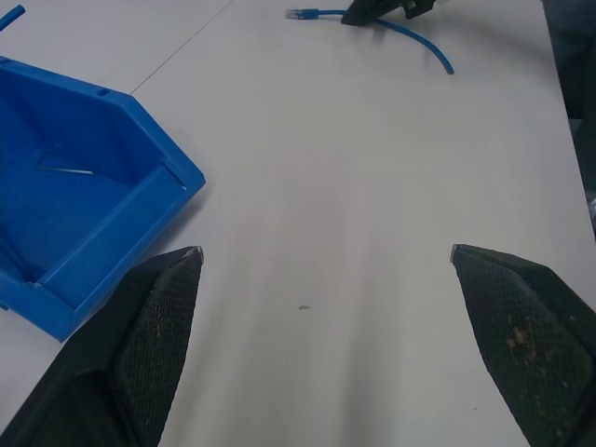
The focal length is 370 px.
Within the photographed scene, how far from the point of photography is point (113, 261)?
0.20m

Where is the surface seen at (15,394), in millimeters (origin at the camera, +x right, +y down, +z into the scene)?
(-143, 86, 183)

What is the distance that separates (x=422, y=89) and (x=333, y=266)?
210 mm

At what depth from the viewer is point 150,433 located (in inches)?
2.61

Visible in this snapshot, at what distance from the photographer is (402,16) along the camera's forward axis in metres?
0.42

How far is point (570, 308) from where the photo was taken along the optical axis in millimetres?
64

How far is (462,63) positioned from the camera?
362 millimetres

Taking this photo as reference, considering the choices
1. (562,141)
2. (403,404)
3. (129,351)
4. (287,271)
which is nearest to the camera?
(129,351)

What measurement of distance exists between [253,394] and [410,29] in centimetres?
40.5

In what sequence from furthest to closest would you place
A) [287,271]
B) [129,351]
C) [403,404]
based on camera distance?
1. [287,271]
2. [403,404]
3. [129,351]

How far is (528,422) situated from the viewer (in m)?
0.07

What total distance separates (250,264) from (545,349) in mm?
181

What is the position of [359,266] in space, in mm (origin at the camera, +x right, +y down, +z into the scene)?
(38, 26, 225)

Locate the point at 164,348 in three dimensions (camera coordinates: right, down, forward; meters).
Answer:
(-0.027, 0.025, 0.074)

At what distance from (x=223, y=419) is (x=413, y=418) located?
9.1 centimetres

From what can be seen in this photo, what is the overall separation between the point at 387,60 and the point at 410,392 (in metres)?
0.32

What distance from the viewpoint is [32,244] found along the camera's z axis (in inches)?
9.82

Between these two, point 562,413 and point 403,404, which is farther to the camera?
point 403,404

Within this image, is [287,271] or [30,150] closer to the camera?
[287,271]

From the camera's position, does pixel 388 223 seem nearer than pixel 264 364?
No

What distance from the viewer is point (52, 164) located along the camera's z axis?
0.29 m

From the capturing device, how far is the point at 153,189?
0.712 ft

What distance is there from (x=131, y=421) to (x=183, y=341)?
26 millimetres
